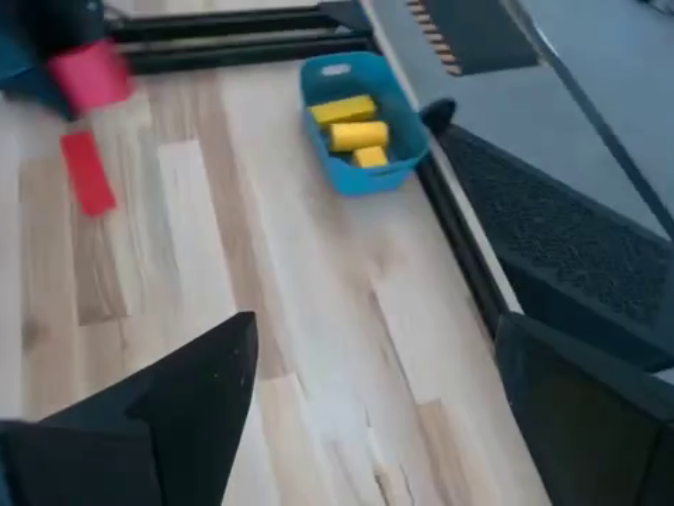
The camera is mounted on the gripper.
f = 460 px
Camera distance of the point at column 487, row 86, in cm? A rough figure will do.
193cm
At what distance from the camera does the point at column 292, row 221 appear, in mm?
467mm
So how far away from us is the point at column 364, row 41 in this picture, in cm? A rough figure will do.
59cm
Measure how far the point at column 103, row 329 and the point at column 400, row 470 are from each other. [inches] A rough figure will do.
11in
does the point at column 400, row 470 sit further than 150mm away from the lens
yes
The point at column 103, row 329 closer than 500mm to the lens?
yes
